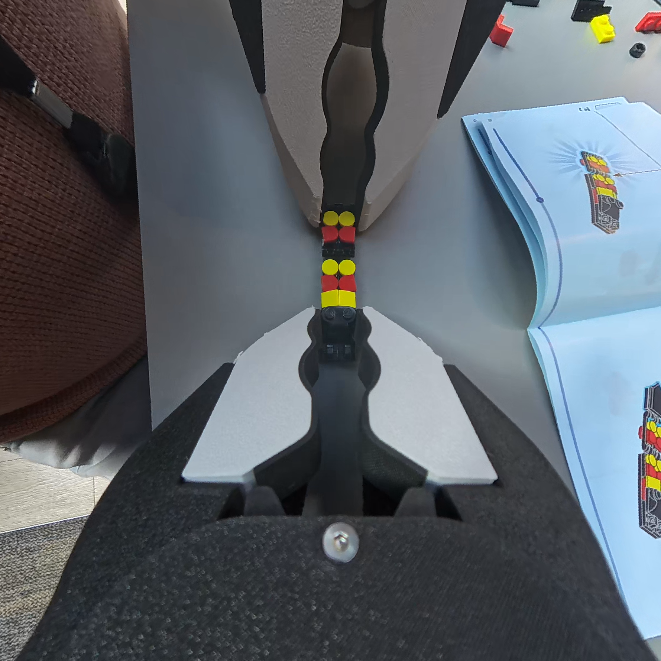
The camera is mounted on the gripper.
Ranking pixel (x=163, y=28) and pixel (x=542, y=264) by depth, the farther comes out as pixel (x=163, y=28).
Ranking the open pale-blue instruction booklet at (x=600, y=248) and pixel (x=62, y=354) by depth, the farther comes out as pixel (x=62, y=354).
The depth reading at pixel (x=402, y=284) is 15.1 cm.
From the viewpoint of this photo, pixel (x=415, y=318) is 14.7 cm away.
